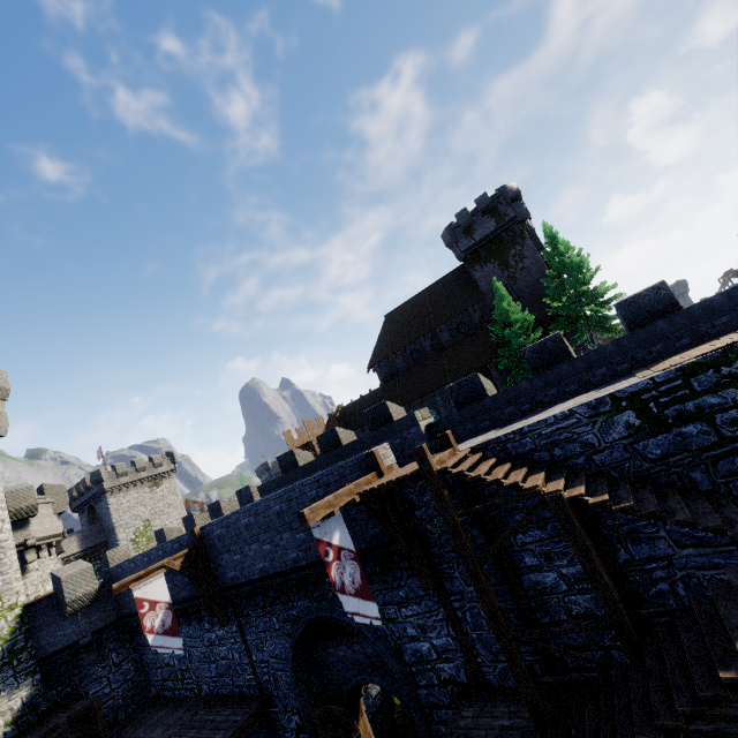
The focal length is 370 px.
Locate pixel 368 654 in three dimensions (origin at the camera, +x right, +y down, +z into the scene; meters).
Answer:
(-0.02, 10.18, 13.16)

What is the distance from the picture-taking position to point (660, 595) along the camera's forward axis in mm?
7879

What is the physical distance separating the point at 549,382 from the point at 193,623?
1867cm

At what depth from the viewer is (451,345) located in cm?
3747

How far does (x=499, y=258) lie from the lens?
3578cm

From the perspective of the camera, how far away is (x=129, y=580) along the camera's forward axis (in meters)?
13.2

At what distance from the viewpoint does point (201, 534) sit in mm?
15648

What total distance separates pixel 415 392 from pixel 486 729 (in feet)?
97.1

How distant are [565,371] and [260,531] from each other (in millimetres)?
12051

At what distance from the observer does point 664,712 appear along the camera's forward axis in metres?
5.20

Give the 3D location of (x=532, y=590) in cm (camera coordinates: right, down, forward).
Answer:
(408, 555, 923)

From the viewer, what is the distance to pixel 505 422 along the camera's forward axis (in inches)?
502

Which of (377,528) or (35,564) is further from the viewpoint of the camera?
(35,564)

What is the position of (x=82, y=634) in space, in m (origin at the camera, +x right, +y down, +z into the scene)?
(-14.16, 13.13, 18.23)

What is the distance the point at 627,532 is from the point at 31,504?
30.5 meters

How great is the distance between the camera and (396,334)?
42875mm

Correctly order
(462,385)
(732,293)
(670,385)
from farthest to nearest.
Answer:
1. (462,385)
2. (732,293)
3. (670,385)

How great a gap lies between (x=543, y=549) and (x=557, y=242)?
2579cm

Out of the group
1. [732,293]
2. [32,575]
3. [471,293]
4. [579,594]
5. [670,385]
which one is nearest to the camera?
[670,385]

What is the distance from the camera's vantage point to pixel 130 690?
19.0m

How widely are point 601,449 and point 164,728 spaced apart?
67.5 feet

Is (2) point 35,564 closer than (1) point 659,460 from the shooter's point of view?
No
